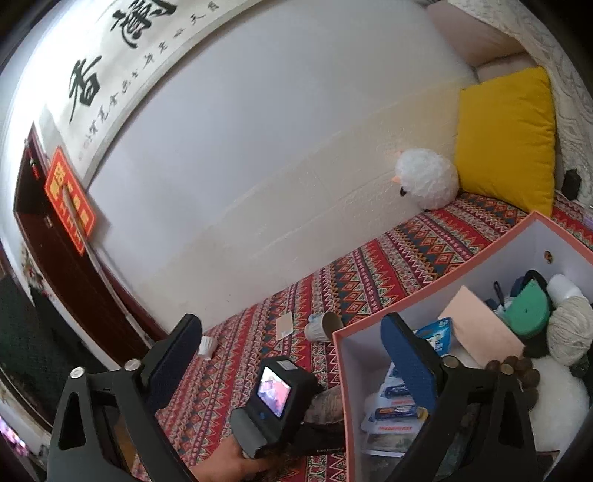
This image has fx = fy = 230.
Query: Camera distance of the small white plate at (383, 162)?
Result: Small white plate not visible.
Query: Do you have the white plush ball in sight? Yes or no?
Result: Yes.
